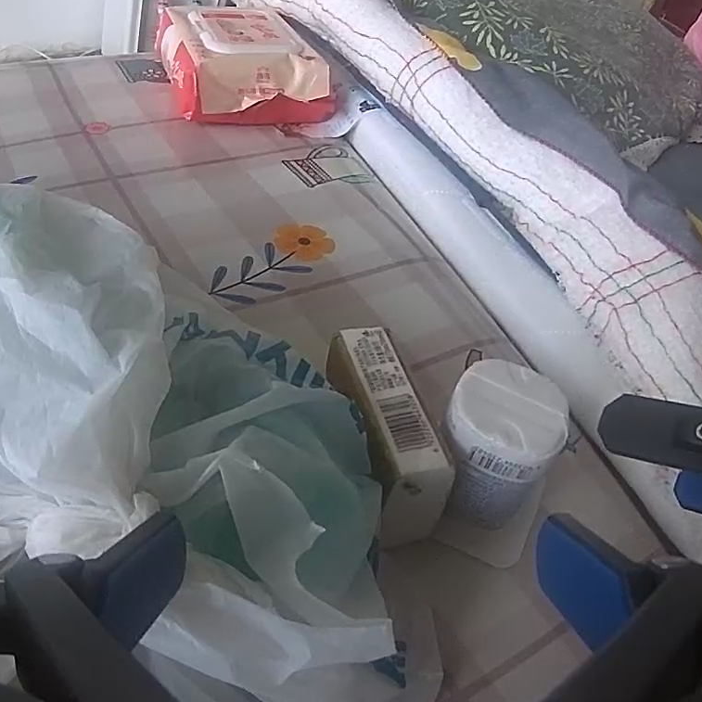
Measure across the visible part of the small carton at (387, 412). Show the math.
True size ≈ 8.8 cm
Edge pixels: (361, 327), (426, 537)
Size in the image = sqrt((426 - 361)^2 + (537 - 327)^2) = 220 px
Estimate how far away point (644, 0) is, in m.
2.573
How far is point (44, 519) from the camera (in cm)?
14.8
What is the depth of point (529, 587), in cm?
27.5
